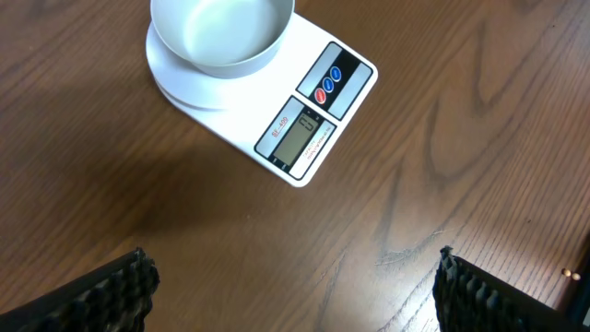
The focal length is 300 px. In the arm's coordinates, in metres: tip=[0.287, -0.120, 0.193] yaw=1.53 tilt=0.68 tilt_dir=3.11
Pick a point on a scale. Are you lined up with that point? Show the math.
Scale: pixel (313, 110)
Going straight down, the gripper lands at: (296, 247)
Error right in the image: about 0.016 m
Error up in the image: about 0.133 m
Image right, in the arm's axes = (cos(yaw), sin(yaw)) = (cos(1.53), sin(1.53)) = (0.041, 0.999)
Image up, in the arm's axes = (-sin(yaw), cos(yaw)) = (-0.999, 0.041)
Move = error right * image right + error up * image up = 0.016 * (0.041, 0.999) + 0.133 * (-0.999, 0.041) = (-0.132, 0.021) m
Target = tip + move = (0.287, -0.120) + (-0.132, 0.021) = (0.155, -0.099) m
Distance to move = sqrt((-0.132)^2 + 0.021^2) = 0.134 m
Lined up (within 0.02 m)? 0.134 >= 0.02, so no
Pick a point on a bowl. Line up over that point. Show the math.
Bowl: pixel (221, 33)
Going straight down, the gripper lands at: (296, 247)
Error right in the image: about -0.074 m
Error up in the image: about 0.198 m
Image right, in the arm's axes = (cos(yaw), sin(yaw)) = (cos(1.53), sin(1.53)) = (0.041, 0.999)
Image up, in the arm's axes = (-sin(yaw), cos(yaw)) = (-0.999, 0.041)
Move = error right * image right + error up * image up = -0.074 * (0.041, 0.999) + 0.198 * (-0.999, 0.041) = (-0.201, -0.066) m
Target = tip + move = (0.287, -0.120) + (-0.201, -0.066) = (0.086, -0.186) m
Distance to move = sqrt((-0.201)^2 + (-0.066)^2) = 0.212 m
Lined up to begin with (within 0.02 m)? 0.212 >= 0.02, so no
